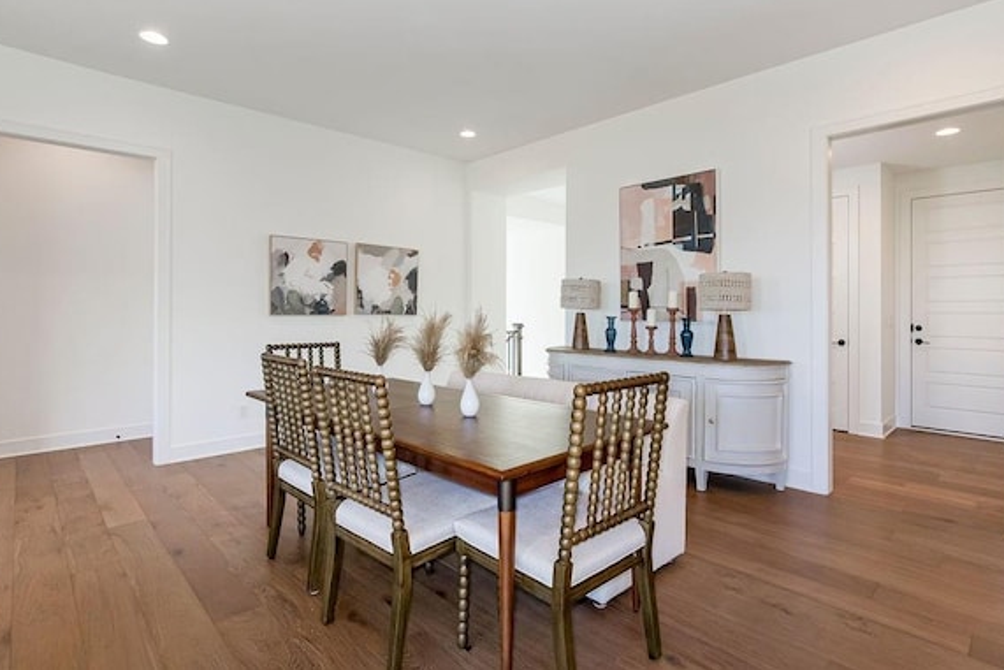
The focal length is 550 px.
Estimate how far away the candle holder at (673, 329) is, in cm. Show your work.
Opposite edges: (672, 308), (672, 356)
True span ≈ 35.5 cm
Span in pixels = 356 - 308 = 48 px
Depth = focal length × true span / span in pixels = 550 × 35.5 / 48 = 406.8 cm
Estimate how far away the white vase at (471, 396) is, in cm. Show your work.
Opposite edges: (469, 378), (469, 418)
True span ≈ 16.9 cm
Span in pixels = 418 - 378 = 40 px
Depth = focal length × true span / span in pixels = 550 × 16.9 / 40 = 232.4 cm
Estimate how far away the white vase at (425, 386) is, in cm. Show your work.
Opposite edges: (426, 370), (426, 406)
True span ≈ 17.1 cm
Span in pixels = 406 - 370 = 36 px
Depth = focal length × true span / span in pixels = 550 × 17.1 / 36 = 261.2 cm
